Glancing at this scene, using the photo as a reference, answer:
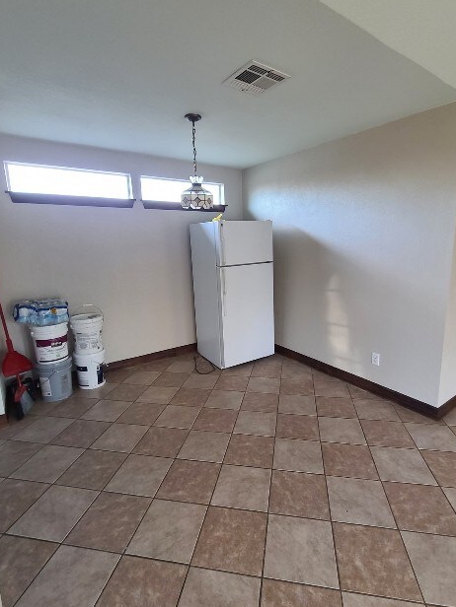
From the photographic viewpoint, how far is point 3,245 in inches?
114

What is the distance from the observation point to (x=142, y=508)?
1.75 m

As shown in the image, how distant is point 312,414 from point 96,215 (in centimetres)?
299

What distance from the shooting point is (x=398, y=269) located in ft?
8.04

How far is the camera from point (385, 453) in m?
2.03

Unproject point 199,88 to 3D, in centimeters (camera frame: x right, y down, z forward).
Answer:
(-17, -138, 186)

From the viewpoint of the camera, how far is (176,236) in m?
3.79

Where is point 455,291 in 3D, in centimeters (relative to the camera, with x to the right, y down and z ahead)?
(179, -10, 221)

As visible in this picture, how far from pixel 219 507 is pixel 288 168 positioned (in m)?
3.30

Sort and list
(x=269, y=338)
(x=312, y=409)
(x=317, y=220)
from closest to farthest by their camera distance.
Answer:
1. (x=312, y=409)
2. (x=317, y=220)
3. (x=269, y=338)

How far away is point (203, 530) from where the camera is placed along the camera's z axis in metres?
1.59

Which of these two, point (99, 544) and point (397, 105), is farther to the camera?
point (397, 105)

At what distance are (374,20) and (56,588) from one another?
2863 mm

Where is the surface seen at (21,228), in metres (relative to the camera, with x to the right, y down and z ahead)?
(-1.98, -0.74, 2.96)

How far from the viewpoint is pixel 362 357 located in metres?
2.86

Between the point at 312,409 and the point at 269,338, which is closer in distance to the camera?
the point at 312,409

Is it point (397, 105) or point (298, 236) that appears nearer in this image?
point (397, 105)

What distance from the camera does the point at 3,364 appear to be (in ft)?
9.16

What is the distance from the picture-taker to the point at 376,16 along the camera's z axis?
1.20 meters

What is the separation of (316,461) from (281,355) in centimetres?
194

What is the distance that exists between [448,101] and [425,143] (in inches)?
11.0

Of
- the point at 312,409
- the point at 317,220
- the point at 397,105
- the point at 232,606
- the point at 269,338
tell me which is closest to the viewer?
the point at 232,606

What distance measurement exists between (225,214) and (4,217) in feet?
8.03
